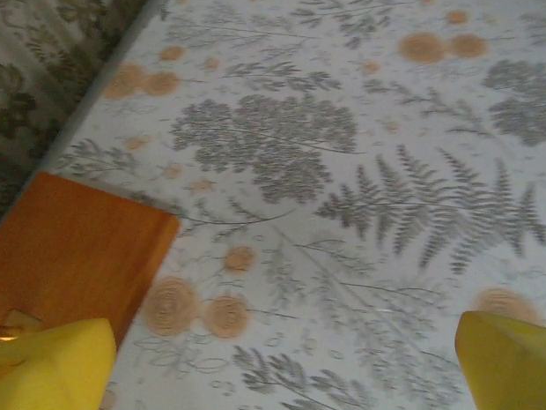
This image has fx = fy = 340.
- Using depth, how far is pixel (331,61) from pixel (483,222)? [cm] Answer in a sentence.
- The vector from pixel (331,61) to pixel (483,222) has a length of 19.0 cm.
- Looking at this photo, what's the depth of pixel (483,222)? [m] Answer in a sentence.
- The distance from the camera to pixel (483,222) is 0.237 m.
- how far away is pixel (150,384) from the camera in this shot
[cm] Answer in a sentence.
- From the viewpoint of this photo, pixel (150,384) is 21.4 cm away.
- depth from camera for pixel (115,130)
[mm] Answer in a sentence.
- In camera coordinates, pixel (115,130) has a depth of 304 mm.
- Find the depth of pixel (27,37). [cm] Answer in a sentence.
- Pixel (27,37) lies at roughly 32.3 cm from the camera.
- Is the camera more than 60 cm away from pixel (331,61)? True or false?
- false
